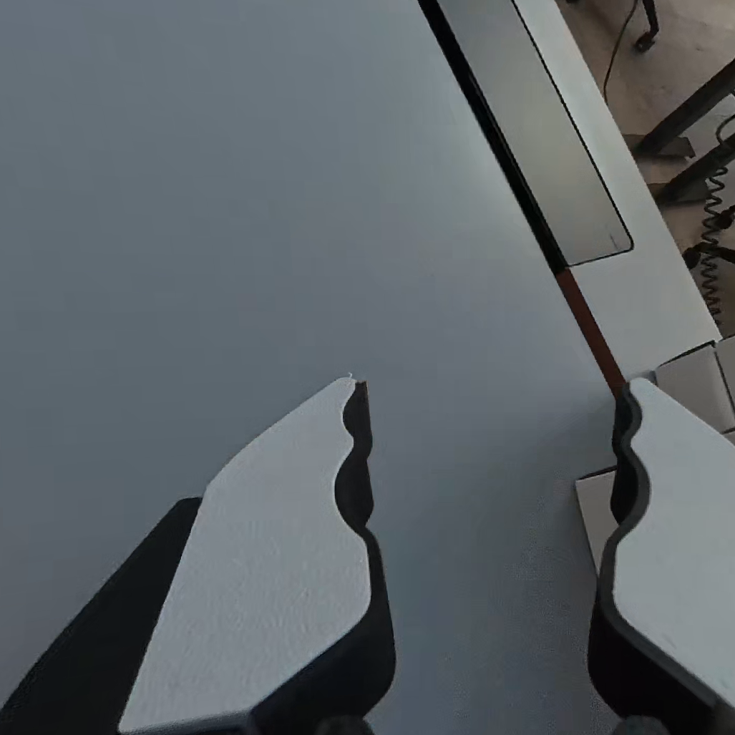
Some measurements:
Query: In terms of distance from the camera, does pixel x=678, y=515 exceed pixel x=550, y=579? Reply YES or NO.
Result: NO.
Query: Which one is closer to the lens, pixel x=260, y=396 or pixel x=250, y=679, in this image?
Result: pixel x=250, y=679
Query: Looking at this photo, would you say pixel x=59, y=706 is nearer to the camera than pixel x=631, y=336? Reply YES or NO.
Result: YES.
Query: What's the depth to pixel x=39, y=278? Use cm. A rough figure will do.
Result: 26
